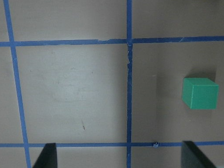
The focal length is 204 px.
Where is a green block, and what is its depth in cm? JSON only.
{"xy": [200, 92], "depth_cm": 38.3}
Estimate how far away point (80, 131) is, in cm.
46.8
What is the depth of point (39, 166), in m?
0.114
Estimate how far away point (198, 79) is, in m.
0.417
